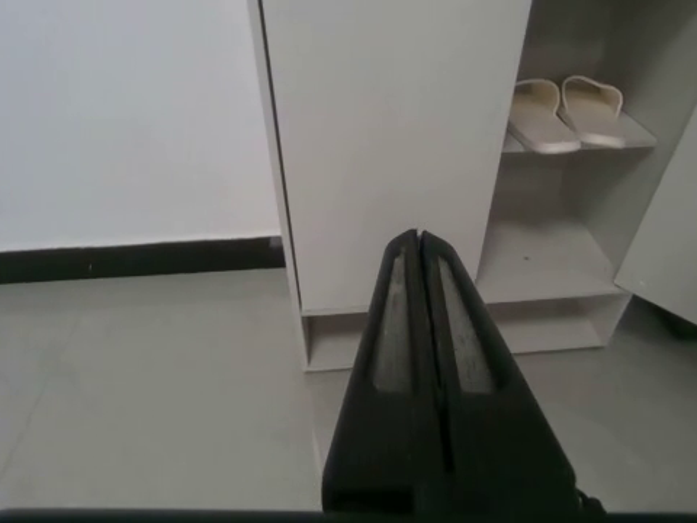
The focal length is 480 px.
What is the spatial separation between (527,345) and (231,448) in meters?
0.50

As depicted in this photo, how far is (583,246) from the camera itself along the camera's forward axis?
771 mm

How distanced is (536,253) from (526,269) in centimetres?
4.2

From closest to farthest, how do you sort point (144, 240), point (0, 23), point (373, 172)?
point (373, 172), point (0, 23), point (144, 240)

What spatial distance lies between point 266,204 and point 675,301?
668 mm

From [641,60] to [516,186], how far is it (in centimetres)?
28.4

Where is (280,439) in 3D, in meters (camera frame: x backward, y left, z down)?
(-0.695, 0.097, 0.258)

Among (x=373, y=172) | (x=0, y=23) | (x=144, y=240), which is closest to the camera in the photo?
(x=373, y=172)

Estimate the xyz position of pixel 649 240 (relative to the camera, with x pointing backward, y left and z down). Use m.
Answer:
(-0.628, -0.417, -0.029)

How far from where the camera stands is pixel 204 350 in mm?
805

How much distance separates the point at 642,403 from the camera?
72.0 cm

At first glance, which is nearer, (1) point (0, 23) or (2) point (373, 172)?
(2) point (373, 172)

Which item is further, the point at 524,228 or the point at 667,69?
the point at 524,228

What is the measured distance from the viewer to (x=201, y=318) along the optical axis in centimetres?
84.9

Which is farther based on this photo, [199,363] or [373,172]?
[199,363]

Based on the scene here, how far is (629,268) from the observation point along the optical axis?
0.67 metres

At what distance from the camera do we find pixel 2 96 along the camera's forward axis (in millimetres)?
720

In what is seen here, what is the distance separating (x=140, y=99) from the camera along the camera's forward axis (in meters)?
0.73

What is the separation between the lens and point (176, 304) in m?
0.87

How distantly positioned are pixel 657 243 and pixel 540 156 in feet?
0.89

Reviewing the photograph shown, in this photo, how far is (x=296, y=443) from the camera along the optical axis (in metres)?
0.69

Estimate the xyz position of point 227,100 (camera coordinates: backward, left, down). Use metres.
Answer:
(-0.743, 0.184, -0.246)

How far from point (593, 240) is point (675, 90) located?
27.6 cm
